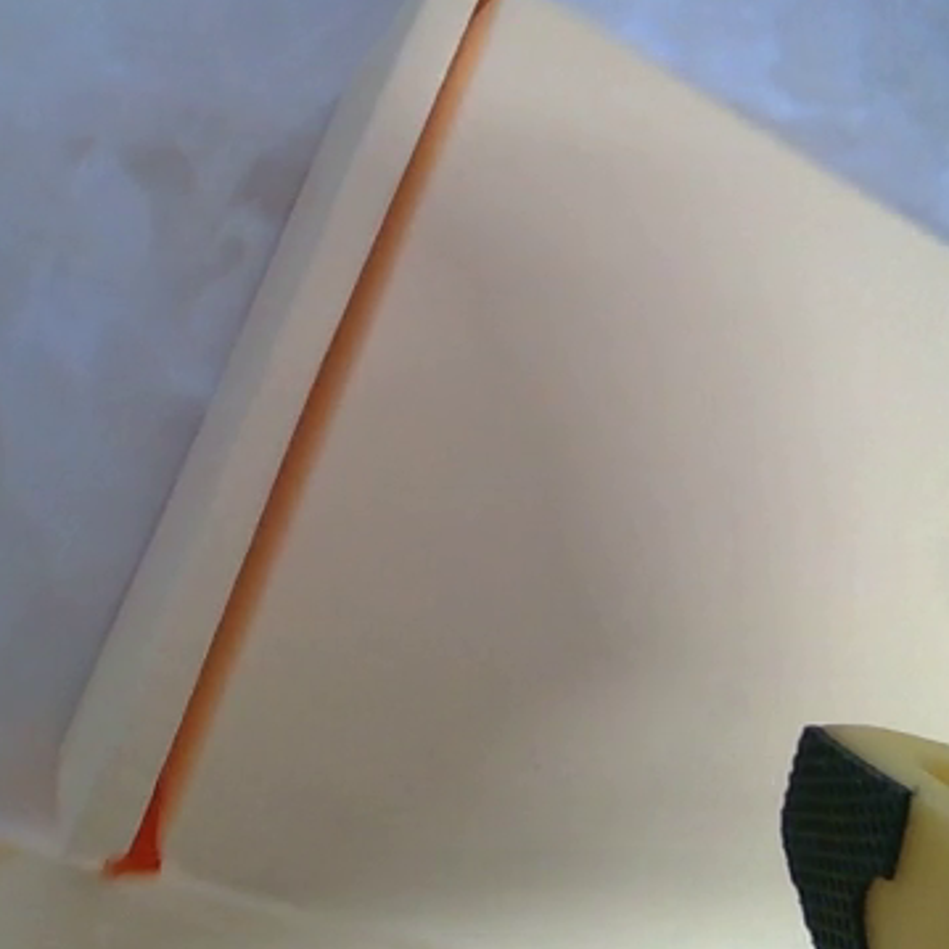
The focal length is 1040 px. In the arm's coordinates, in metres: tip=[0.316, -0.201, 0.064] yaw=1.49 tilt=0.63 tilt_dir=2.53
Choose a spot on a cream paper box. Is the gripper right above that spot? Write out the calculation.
Cream paper box: at (625, 461)
Going straight down, the gripper lands at: (291, 732)
Gap right in the picture ≈ 0.040 m
Gap up in the picture ≈ 0.028 m
Picture right, in the arm's axes = (cos(yaw), sin(yaw)) = (cos(1.49), sin(1.49)) = (0.081, 0.997)
Picture up, in the arm's axes = (-sin(yaw), cos(yaw)) = (-0.997, 0.081)
Move = gap right × picture right + gap up × picture up = 0.040 × (0.081, 0.997) + 0.028 × (-0.997, 0.081) = (-0.025, 0.042) m
New position = tip + move = (0.316, -0.201) + (-0.025, 0.042) = (0.291, -0.159) m
Length of the move = √((-0.025)² + 0.042²) = 0.049 m
Lined up (within 0.02 m)? 0.049 ≥ 0.02, so no
